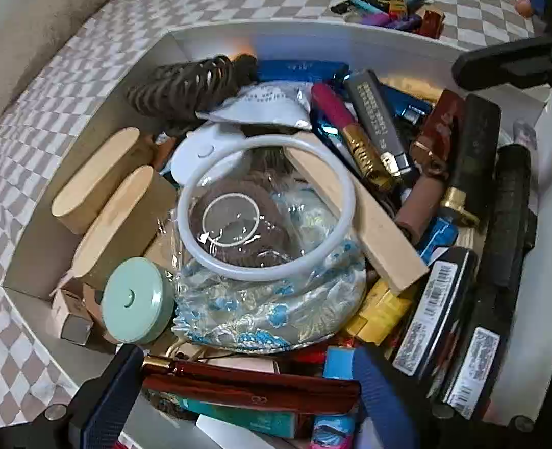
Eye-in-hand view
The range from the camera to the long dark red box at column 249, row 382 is 10.0 centimetres.
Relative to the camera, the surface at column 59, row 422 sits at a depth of 5.4 centimetres.
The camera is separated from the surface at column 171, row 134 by 22.9 centimetres.
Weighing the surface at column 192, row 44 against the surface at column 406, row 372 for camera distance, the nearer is the surface at column 406, row 372.
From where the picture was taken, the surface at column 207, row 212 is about 15.4 centimetres away.
